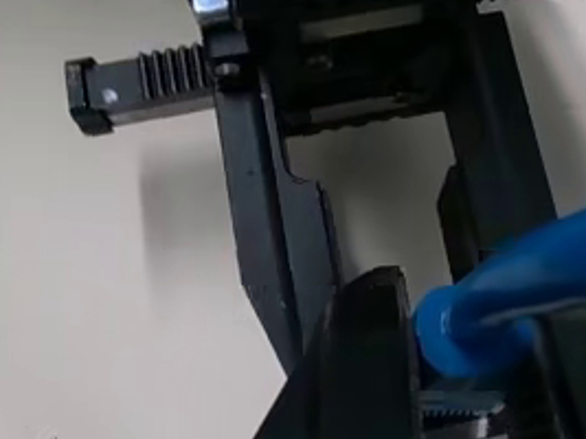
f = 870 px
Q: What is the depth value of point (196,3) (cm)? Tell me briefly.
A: I'd estimate 12.8 cm.
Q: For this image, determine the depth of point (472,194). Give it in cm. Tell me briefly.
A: Maybe 12.7 cm.
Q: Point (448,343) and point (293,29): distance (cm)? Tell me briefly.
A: approx 6.3 cm
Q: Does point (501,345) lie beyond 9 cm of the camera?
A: No
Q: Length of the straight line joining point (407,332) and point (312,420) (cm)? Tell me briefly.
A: Approximately 1.4 cm.
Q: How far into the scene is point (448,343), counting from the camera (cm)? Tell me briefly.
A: It's 7.7 cm away.
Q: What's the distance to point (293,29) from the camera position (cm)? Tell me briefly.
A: It's roughly 12.4 cm from the lens.
